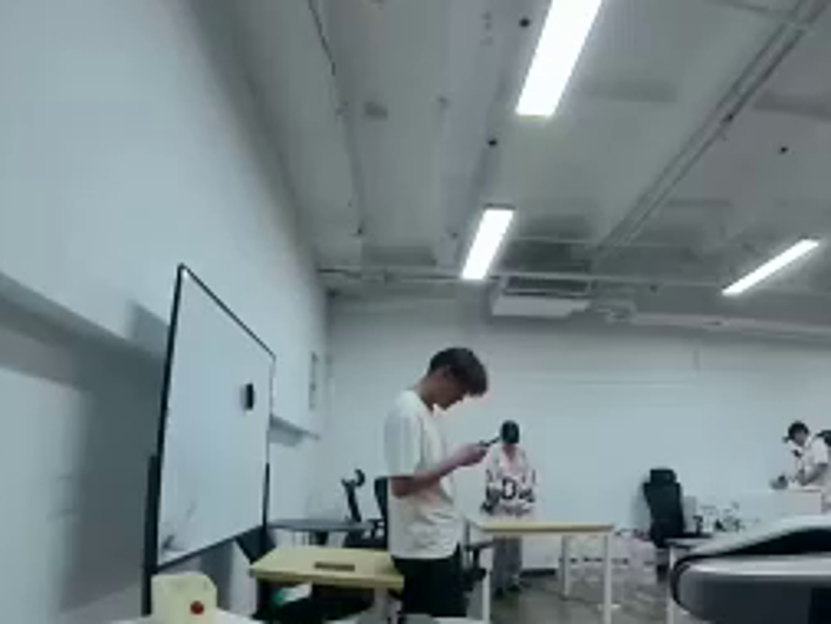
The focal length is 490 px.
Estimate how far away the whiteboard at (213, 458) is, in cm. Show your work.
True span: about 93.8 cm
Edge pixels: (207, 550), (225, 308)
Apparent span = sqrt((225 - 207)^2 + (550 - 308)^2) = 243 px
Distance = focal length * true span / apparent span = 490 * 93.8 / 243 = 189.1 cm
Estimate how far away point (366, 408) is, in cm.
562.5
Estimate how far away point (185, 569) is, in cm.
218.2
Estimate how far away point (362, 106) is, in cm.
312.0
